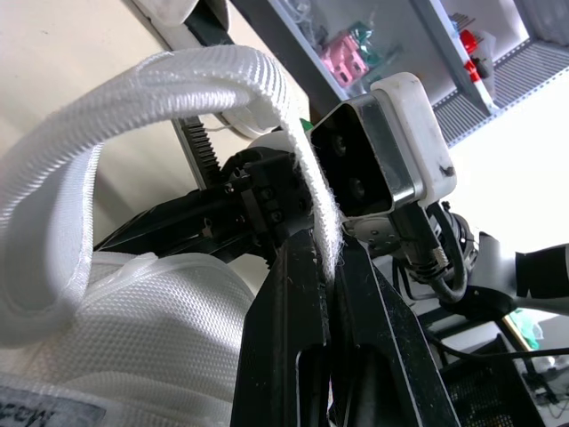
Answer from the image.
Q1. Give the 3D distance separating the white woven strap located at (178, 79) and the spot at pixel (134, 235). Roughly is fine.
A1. Straight line: 7 cm.

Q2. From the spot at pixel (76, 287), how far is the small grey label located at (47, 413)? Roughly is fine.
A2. I'd say 3 cm.

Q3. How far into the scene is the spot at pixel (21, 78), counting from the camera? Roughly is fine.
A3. The camera is 17 cm from the spot at pixel (21, 78).

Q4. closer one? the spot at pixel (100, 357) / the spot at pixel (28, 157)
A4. The spot at pixel (28, 157) is closer to the camera.

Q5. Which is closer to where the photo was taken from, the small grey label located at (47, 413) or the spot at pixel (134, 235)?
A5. The small grey label located at (47, 413) is closest.

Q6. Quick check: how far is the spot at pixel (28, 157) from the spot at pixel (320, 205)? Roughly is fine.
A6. roughly 6 cm

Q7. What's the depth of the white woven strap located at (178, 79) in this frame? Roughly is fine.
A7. 6 cm from the camera.

